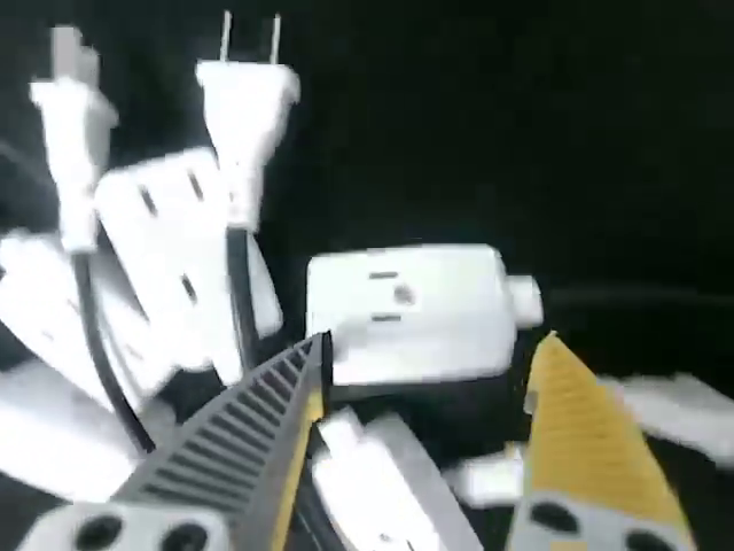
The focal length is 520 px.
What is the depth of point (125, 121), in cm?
14.2
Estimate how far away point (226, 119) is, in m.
0.126
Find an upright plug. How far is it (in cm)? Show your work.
Position in the image: (247, 98)
Edge pixels: (208, 128), (288, 113)
Span in the image = √((288 − 208)² + (128 − 113)²) = 81 px
True span ≈ 2.0 cm
Distance from the camera = focal length × true span ÷ span in the image = 520 × 2.0 ÷ 81 = 12.8 cm
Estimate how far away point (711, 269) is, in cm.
13.7
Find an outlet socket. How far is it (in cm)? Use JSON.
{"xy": [401, 312], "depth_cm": 12.4}
